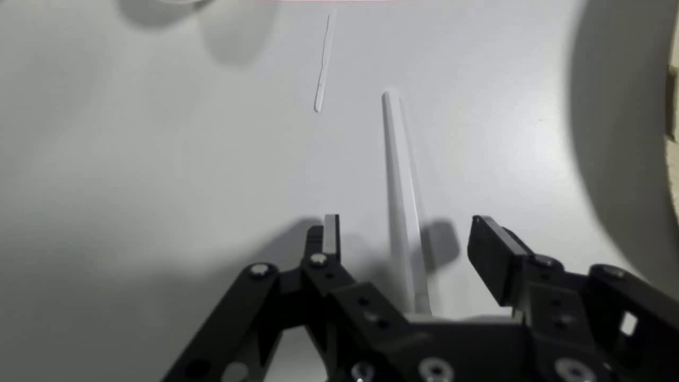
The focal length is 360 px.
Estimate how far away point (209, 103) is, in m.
0.17
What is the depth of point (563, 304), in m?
0.09
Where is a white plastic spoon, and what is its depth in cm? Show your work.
Position in the image: (400, 164)
Edge pixels: (390, 204), (415, 201)
Size in the image = √((415 − 390)² + (204 − 201)²) = 25 px
Actual size ≈ 1.2 cm
Distance = focal length × actual size ÷ size in the image = 360 × 1.2 ÷ 25 = 17.3 cm
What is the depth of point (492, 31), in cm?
17.7
